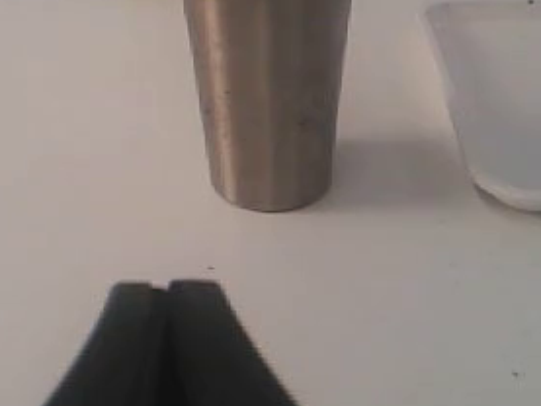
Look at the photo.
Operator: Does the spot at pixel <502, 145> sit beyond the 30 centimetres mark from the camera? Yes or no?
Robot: yes
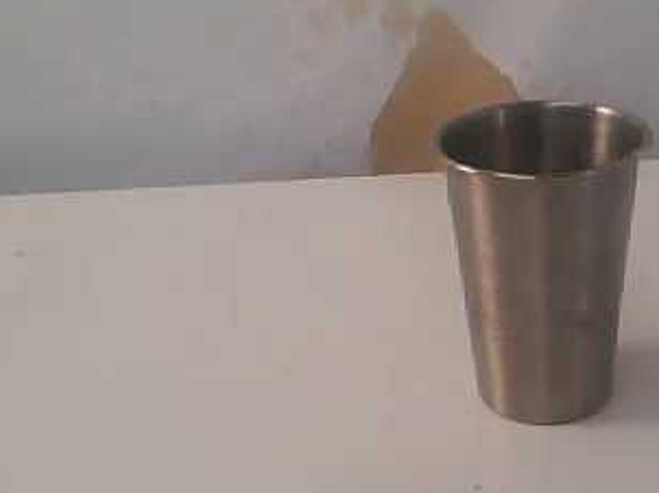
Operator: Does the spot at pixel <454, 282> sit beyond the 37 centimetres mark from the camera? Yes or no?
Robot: yes
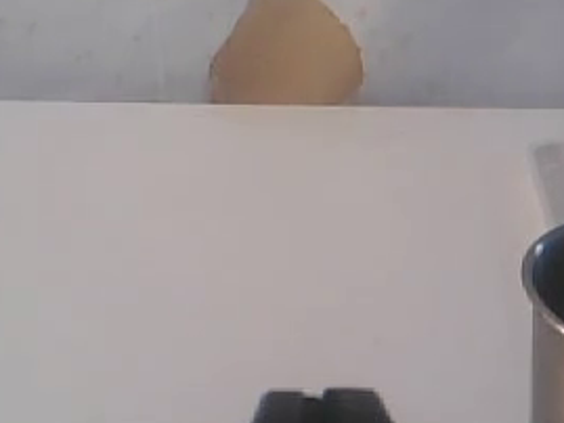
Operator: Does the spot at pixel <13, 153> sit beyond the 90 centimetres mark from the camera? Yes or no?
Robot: no
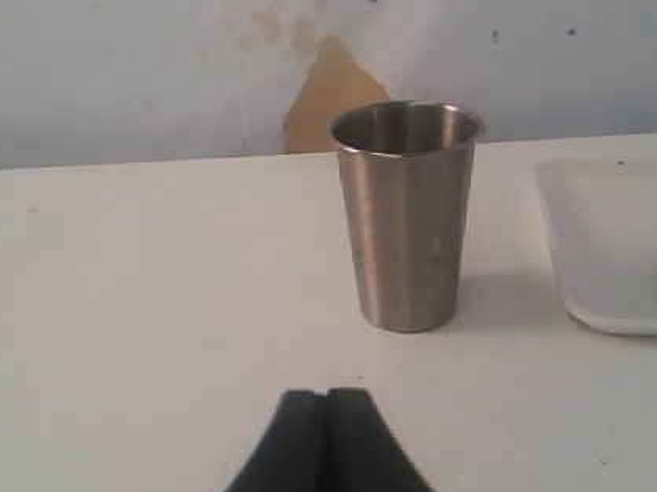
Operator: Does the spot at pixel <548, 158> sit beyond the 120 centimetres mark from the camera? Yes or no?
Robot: no
